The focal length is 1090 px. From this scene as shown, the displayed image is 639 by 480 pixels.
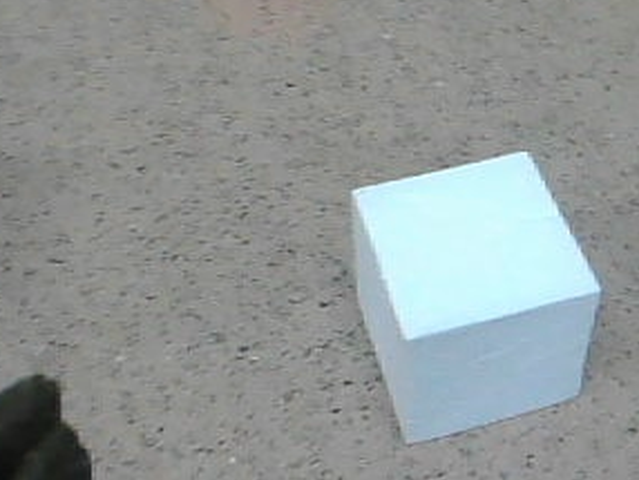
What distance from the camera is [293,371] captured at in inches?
14.51

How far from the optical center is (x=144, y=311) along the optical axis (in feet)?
1.281

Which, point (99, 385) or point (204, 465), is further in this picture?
point (99, 385)

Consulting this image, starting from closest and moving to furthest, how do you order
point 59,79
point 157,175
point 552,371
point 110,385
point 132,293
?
point 552,371 < point 110,385 < point 132,293 < point 157,175 < point 59,79

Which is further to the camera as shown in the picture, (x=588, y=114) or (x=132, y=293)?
(x=588, y=114)

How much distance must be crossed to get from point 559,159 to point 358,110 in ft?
0.280

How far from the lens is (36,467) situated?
0.322 ft

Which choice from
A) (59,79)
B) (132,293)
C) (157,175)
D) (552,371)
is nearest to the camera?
(552,371)

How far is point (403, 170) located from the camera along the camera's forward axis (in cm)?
42.5

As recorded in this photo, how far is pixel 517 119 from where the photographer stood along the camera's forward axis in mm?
439

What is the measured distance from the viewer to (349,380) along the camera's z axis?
1.194 ft

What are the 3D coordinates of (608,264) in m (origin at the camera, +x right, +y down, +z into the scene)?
(0.104, 0.009, 0.386)

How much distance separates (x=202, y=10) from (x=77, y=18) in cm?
5.5

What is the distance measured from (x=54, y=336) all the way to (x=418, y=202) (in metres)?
0.137

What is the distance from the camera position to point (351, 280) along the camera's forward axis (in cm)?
39.2

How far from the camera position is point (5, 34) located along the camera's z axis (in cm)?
49.8

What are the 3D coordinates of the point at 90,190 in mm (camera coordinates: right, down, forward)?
(-87, -19, 430)

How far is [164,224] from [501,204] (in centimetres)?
14.1

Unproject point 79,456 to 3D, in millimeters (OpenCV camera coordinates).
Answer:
(-22, 20, 106)

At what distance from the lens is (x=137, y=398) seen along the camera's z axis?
1.202ft

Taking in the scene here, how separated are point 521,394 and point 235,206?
13.8cm

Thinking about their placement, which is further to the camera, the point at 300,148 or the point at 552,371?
the point at 300,148

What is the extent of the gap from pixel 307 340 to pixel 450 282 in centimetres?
7.8
